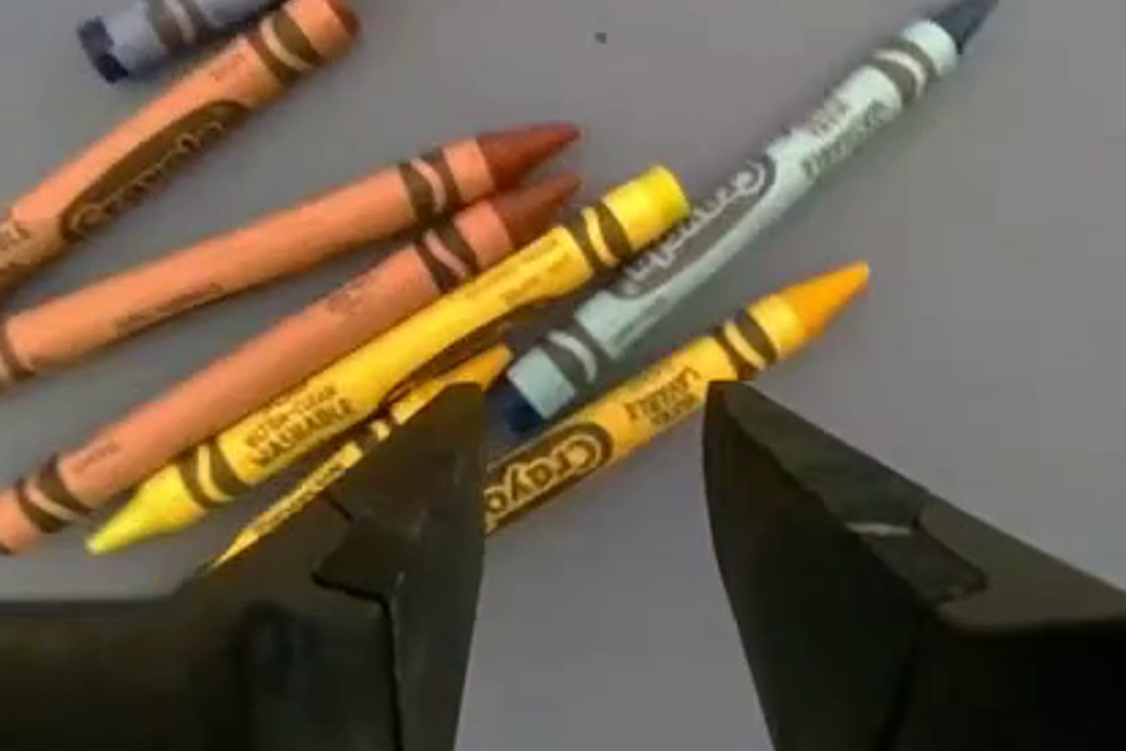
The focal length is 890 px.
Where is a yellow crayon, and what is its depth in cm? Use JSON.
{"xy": [583, 246], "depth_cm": 12.0}
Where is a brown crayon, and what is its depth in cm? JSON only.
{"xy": [305, 34], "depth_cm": 11.7}
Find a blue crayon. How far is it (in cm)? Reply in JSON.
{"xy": [553, 376], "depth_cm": 12.2}
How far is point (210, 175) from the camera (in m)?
0.12
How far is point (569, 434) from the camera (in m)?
0.12
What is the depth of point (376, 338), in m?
0.12
